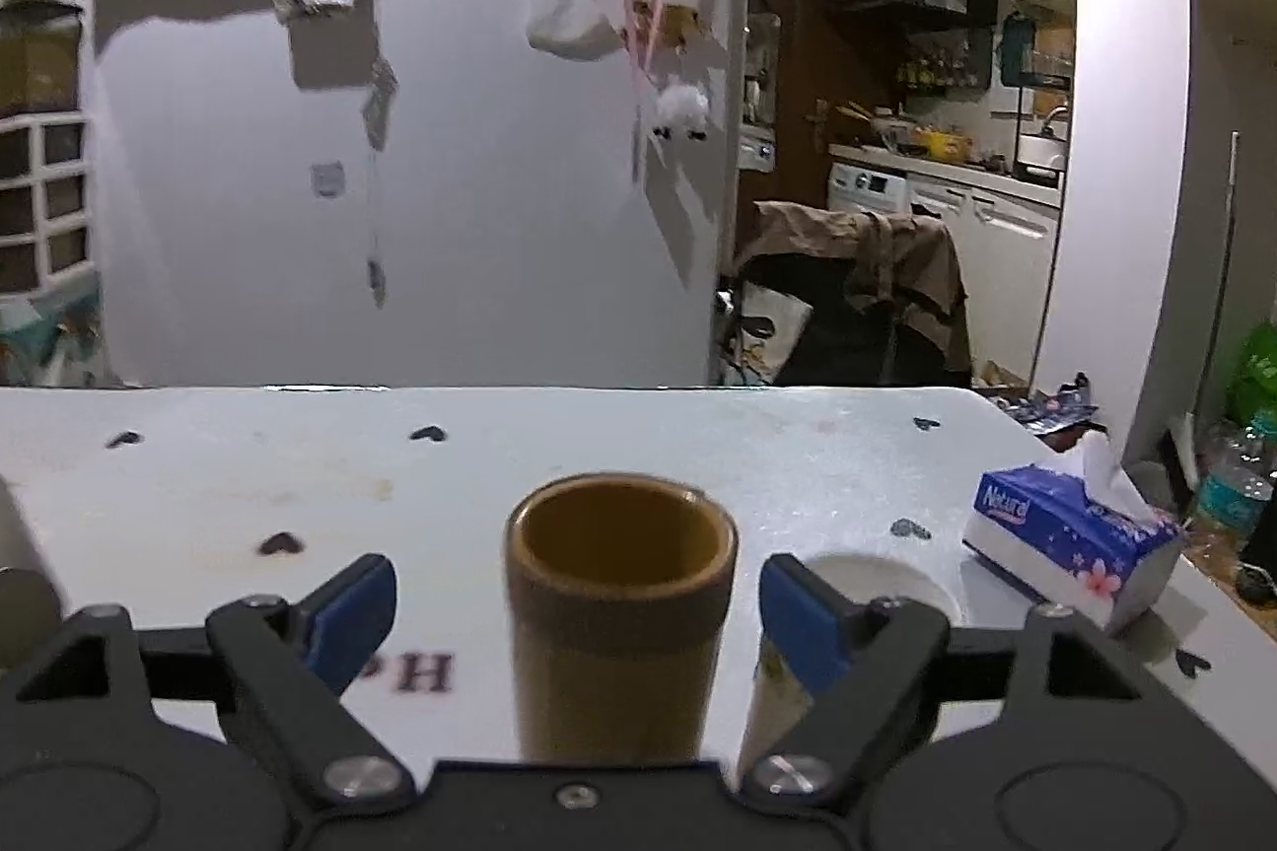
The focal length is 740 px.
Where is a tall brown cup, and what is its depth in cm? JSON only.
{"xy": [619, 564], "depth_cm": 24.1}
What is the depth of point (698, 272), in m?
1.207
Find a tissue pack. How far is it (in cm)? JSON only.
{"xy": [1036, 525], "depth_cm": 33.8}
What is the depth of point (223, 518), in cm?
41.1
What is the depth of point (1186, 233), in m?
1.167
